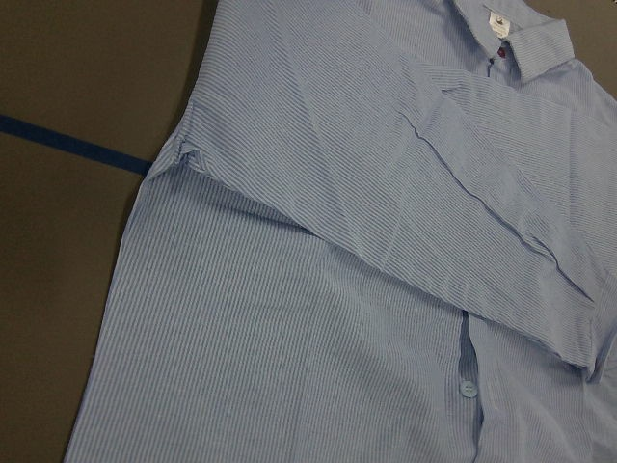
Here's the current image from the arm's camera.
In camera coordinates, the spot at pixel x=548, y=346 has a depth of 382 mm.
Looking through the camera, the spot at pixel x=119, y=91 is about 284 mm away.
The distance from the camera to the spot at pixel x=52, y=146 is 262 mm.
From the spot at pixel x=119, y=91 to the spot at pixel x=168, y=316 it is 145 mm.
Of the spot at pixel x=523, y=41 and the spot at pixel x=168, y=316, the one nearer the lens is the spot at pixel x=168, y=316.
The distance between the camera and the spot at pixel x=166, y=373 comes out to 261 mm.
From where the picture was taken, the spot at pixel x=416, y=308 is about 337 mm away.
